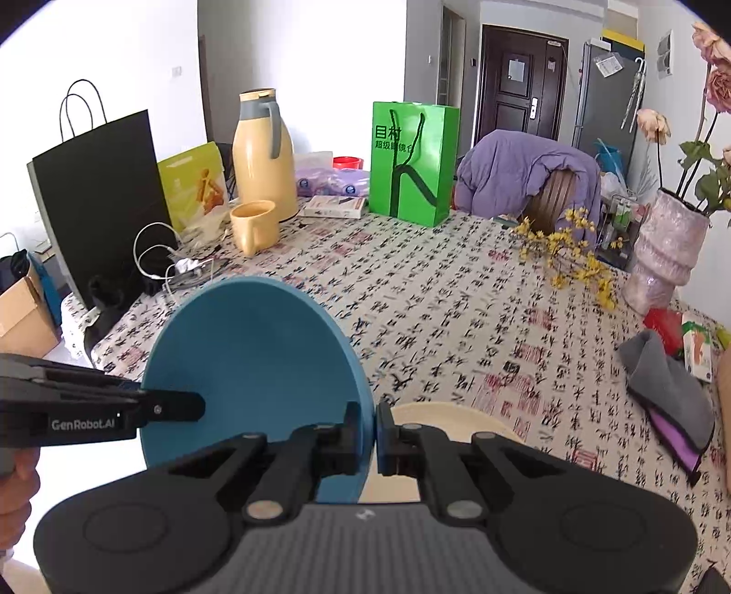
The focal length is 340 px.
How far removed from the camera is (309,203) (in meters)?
0.776

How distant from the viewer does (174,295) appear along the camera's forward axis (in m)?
0.536

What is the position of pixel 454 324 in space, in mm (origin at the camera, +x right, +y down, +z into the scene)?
(127, -8, 483)

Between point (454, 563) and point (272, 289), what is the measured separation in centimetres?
13.6

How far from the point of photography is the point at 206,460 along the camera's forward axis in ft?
0.249

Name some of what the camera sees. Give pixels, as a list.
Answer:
- cream dish (450,423)

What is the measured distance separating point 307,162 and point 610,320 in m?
0.819

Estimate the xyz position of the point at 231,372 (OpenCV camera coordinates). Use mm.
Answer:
(-79, 25, 188)

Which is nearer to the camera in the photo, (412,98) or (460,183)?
(460,183)

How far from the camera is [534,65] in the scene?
10.139ft

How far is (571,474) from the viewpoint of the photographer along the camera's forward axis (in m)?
0.062

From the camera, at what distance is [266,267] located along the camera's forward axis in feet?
1.959

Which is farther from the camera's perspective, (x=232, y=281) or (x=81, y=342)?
(x=81, y=342)

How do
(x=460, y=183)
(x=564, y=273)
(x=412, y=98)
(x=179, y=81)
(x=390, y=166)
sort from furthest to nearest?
(x=412, y=98) → (x=179, y=81) → (x=460, y=183) → (x=390, y=166) → (x=564, y=273)

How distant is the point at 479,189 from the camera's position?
121.7 centimetres

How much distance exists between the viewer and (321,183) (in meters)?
0.835

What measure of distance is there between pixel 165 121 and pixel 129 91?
1.550ft

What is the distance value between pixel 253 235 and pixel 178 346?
1.582 feet
